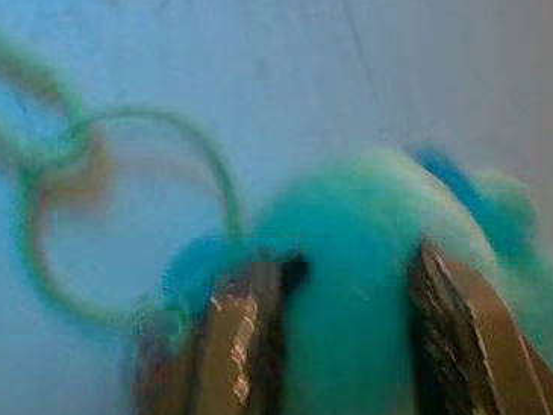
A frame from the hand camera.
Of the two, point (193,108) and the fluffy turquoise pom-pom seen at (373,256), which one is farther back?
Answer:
That's point (193,108).
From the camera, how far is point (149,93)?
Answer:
The depth is 13.2cm.
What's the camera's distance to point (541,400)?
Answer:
Close to 7.4cm.
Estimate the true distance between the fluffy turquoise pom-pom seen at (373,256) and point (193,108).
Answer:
Approximately 5.6cm.
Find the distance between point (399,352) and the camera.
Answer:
Estimated at 10.2cm.
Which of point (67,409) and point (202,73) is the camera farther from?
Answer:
Point (202,73), by depth.
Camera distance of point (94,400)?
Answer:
Roughly 11.2cm.
